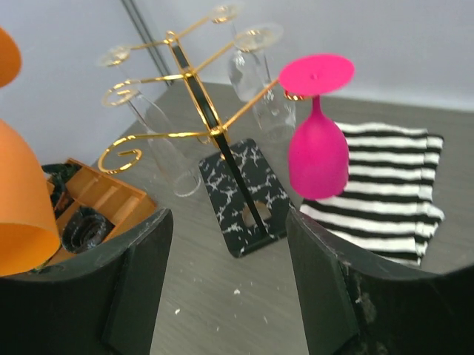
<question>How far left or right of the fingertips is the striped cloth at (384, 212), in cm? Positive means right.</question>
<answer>25</answer>
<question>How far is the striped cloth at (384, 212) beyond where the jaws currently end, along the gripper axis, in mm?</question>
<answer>182</answer>
